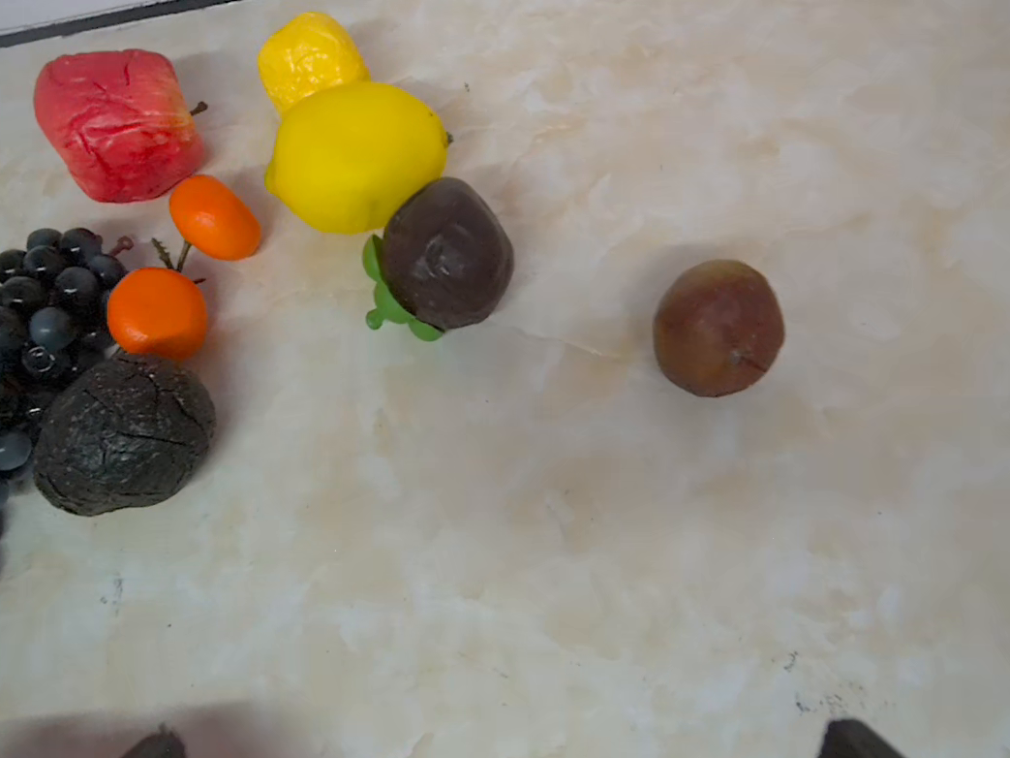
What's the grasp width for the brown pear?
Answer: 0.050 meters
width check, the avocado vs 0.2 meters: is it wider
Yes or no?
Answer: no
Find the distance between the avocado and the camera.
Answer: 0.258 meters
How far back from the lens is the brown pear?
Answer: 0.247 meters
